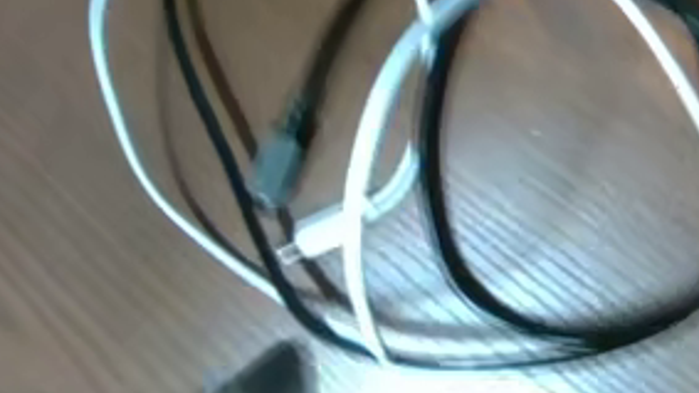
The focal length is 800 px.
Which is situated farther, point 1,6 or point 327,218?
point 1,6

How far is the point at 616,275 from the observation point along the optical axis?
0.205 meters

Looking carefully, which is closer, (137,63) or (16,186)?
(137,63)

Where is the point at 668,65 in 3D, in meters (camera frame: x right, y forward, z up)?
(0.081, 0.192, 0.033)

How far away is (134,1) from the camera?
271 millimetres

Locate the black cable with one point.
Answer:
[594,339]

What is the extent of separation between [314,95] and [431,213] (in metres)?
0.050

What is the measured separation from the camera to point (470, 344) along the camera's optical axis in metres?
0.228

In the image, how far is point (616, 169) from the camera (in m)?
0.202

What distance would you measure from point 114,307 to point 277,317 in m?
0.062

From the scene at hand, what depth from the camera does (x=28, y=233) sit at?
11.89 inches

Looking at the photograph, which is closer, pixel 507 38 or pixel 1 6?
pixel 507 38

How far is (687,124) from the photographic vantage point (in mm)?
192

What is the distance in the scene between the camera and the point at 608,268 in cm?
20.6

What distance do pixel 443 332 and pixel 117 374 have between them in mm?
119

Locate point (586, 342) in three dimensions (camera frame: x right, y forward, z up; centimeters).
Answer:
(6.4, 21.1, -3.9)

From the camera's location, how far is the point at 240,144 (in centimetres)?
25.7

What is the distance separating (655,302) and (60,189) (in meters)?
0.200
